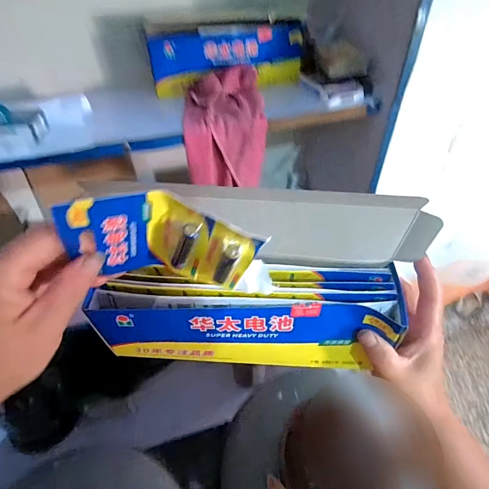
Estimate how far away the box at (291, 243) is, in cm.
27.7
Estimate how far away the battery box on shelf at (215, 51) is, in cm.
54.0
